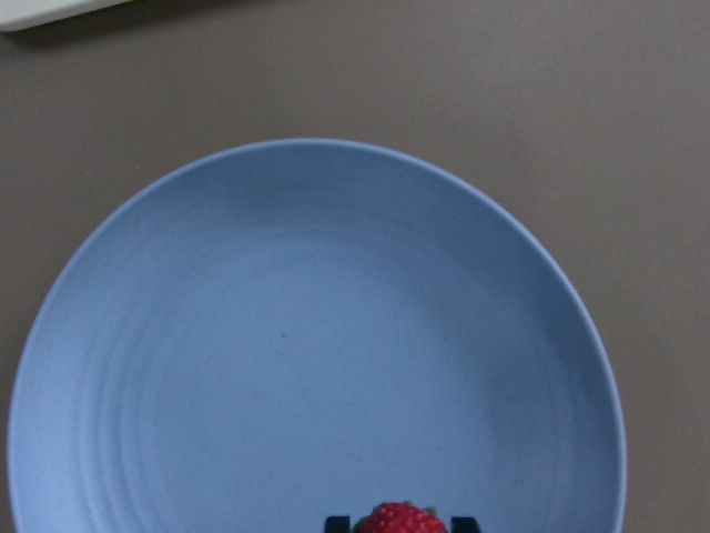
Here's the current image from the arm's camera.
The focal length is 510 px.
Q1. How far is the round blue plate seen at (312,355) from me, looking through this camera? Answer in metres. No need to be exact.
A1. 0.21

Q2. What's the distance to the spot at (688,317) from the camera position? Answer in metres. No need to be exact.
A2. 0.20

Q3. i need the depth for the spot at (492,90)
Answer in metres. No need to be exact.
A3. 0.22

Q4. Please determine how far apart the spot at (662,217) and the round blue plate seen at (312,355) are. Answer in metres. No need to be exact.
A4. 0.15

